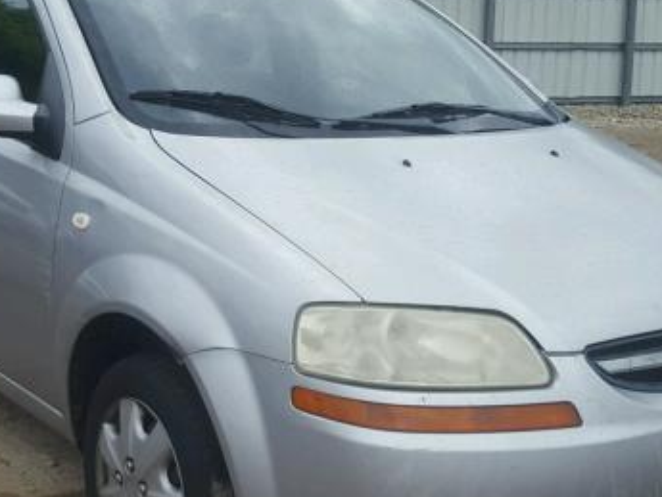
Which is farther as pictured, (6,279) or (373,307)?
(6,279)

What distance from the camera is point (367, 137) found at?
3300 mm

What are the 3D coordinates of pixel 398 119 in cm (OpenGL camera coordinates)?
(19, 36, -348)

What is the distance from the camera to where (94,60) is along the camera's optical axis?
10.9 ft

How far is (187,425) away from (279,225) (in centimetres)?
49

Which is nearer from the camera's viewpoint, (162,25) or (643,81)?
(162,25)

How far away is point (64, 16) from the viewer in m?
3.44

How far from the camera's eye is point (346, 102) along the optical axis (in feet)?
11.5

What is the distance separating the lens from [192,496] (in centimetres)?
272

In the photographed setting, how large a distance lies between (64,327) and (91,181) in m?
0.38

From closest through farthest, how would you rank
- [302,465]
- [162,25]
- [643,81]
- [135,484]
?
[302,465] < [135,484] < [162,25] < [643,81]

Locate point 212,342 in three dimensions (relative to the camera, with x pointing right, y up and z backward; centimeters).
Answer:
(-26, -20, -265)

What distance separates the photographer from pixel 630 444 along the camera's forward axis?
2.53m

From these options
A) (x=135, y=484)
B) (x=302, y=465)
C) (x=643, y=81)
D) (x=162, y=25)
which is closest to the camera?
(x=302, y=465)

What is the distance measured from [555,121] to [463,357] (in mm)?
1572

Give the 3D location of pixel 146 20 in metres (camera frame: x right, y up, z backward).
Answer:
(-0.52, 0.65, -3.50)

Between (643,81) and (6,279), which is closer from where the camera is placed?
(6,279)

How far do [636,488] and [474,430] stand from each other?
1.25 ft

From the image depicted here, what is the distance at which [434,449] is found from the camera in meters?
2.42

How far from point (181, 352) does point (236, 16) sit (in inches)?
52.0

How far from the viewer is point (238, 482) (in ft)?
8.52

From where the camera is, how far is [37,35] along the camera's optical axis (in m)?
3.52

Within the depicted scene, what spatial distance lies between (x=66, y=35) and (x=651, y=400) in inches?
72.4
